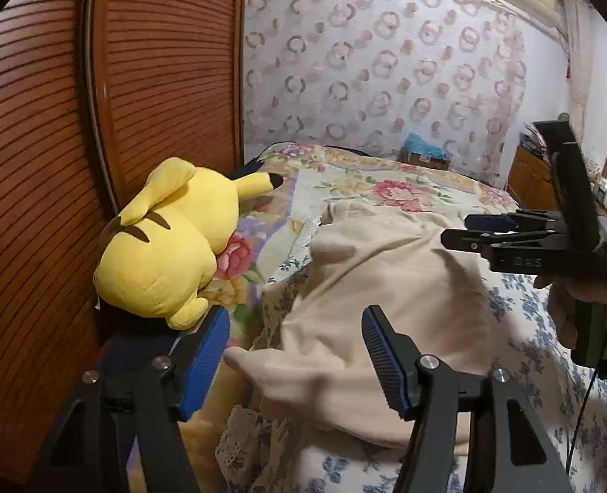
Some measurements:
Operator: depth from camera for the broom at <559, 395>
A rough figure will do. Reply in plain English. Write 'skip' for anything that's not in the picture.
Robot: skip
Operator: Estimate the camera's range to the spot at pixel <95, 294>. A rough figure will do. Reply in plain English.
Robot: I'd say 44 cm.
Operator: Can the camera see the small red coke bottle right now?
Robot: No
Operator: I'd like the distance from the camera to the spot at pixel <305, 184>. A rough figure will do. Reply in plain English.
Robot: Roughly 95 cm from the viewpoint.
Operator: Give the pixel coordinates of a bed. Write 'skip' for anything that's not in the picture.
Robot: <406, 189>
